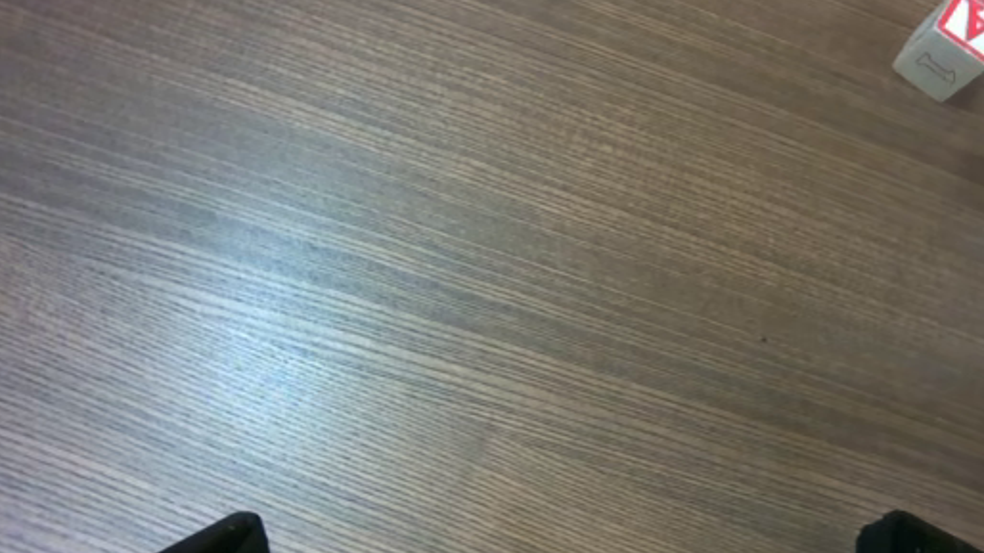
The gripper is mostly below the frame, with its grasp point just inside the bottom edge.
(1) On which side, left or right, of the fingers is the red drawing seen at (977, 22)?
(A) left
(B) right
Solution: (B) right
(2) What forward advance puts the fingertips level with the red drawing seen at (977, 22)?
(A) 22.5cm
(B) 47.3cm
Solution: (A) 22.5cm
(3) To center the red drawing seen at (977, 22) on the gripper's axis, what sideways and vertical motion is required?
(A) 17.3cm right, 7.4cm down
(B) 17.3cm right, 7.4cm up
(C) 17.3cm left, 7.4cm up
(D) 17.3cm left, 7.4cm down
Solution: (B) 17.3cm right, 7.4cm up
